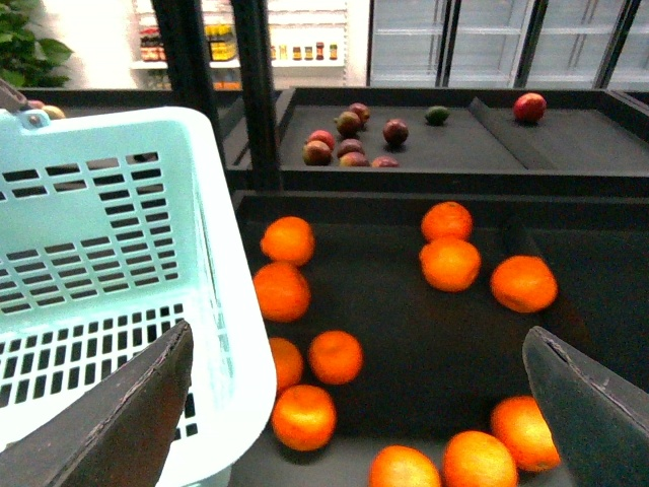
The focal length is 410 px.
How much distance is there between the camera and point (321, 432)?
0.441 m

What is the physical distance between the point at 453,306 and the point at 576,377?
0.615 metres

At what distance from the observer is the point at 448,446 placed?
0.426 metres

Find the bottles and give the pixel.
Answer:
(218,43)

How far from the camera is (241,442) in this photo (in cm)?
15.2

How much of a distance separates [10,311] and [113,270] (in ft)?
0.352

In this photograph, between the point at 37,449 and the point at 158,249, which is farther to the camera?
the point at 158,249

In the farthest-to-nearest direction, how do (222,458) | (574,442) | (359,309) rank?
(359,309) → (222,458) → (574,442)

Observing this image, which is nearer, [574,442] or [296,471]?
[574,442]

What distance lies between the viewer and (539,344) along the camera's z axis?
0.094m

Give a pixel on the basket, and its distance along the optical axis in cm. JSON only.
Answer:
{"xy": [101, 203], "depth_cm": 34.1}

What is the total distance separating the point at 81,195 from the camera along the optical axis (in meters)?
0.332

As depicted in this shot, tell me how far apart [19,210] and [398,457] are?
0.409 meters

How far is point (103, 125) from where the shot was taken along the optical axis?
1.010 ft

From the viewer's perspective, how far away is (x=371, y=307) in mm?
650

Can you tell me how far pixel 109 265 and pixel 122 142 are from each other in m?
0.136

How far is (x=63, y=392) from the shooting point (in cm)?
34.9

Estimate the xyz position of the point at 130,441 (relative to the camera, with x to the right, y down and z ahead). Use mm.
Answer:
(-36, 36, 73)

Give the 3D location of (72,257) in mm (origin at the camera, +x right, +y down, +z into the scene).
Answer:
(-243, 9, 386)
